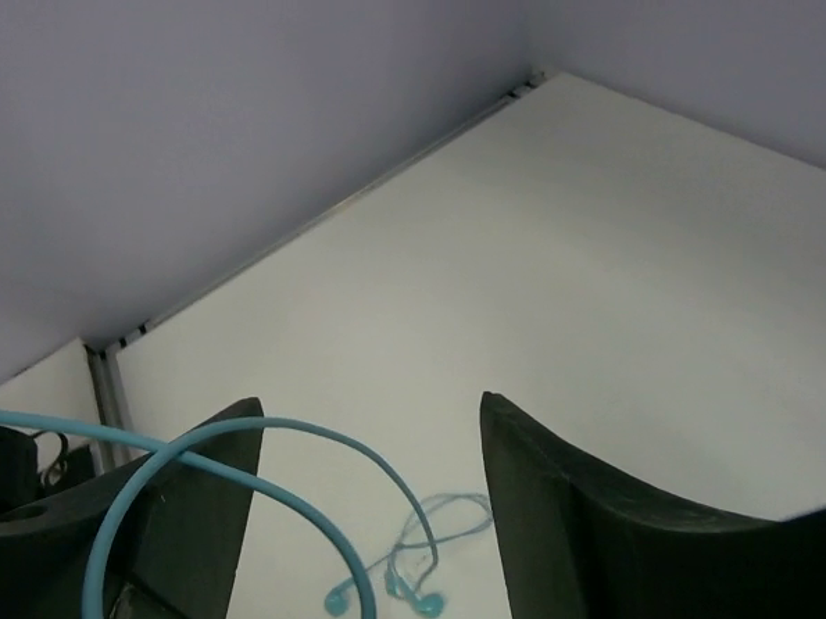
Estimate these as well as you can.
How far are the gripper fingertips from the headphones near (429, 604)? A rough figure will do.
Looks like 11 in.
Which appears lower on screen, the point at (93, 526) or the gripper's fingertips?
The point at (93, 526) is lower in the image.
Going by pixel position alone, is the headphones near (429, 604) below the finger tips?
Yes.
